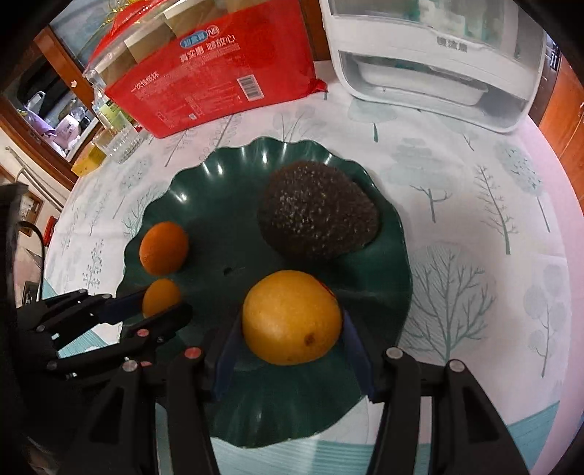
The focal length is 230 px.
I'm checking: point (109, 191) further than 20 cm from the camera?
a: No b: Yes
b
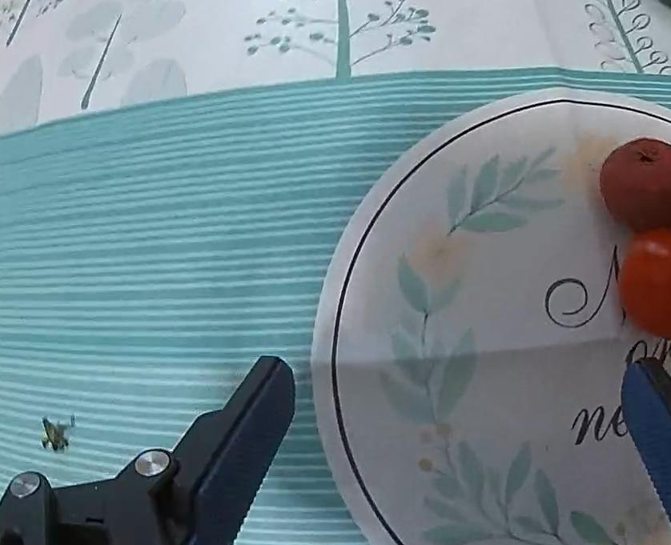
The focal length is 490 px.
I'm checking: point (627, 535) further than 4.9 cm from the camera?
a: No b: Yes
b
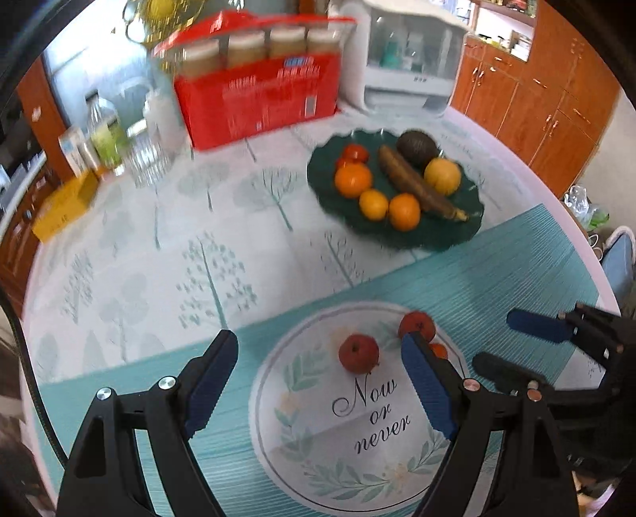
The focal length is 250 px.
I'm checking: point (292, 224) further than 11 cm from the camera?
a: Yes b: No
a
